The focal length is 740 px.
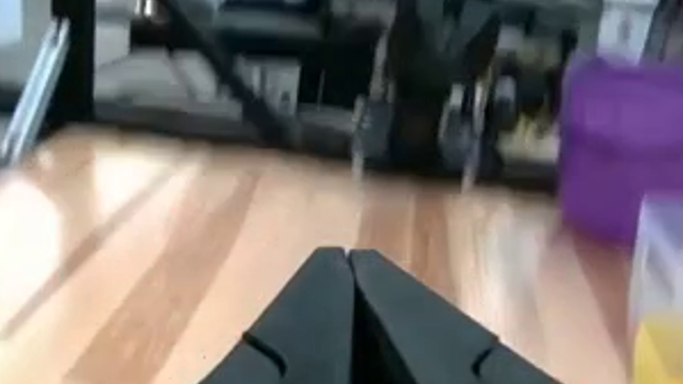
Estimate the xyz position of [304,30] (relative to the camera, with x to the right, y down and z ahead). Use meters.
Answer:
(-0.058, -0.245, 1.113)

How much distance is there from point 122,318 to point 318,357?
1.312 ft

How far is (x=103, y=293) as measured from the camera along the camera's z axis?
469mm

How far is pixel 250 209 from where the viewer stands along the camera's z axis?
24.44 inches

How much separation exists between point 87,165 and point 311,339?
0.633m

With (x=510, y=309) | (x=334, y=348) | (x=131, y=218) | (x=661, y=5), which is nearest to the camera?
(x=334, y=348)

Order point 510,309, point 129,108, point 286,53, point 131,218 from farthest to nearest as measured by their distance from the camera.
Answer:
point 286,53 > point 129,108 > point 131,218 > point 510,309

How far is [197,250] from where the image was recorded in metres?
0.539

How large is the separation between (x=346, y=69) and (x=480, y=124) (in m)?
0.452

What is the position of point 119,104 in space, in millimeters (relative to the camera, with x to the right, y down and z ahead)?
(-247, -97, 800)

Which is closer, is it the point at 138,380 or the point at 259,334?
the point at 259,334

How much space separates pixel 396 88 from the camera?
736 millimetres

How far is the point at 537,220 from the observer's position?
0.670 m

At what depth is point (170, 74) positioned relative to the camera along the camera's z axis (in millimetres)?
914

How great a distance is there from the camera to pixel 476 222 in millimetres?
648

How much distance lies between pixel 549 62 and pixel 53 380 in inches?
17.16

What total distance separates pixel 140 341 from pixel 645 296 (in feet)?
1.040

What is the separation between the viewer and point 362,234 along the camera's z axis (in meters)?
0.600

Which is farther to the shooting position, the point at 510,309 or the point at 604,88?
the point at 604,88

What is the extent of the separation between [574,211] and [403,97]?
0.194m

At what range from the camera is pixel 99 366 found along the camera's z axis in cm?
39.9

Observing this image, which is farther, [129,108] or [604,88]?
[129,108]

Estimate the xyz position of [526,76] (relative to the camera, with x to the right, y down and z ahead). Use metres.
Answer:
(0.144, -0.092, 0.596)
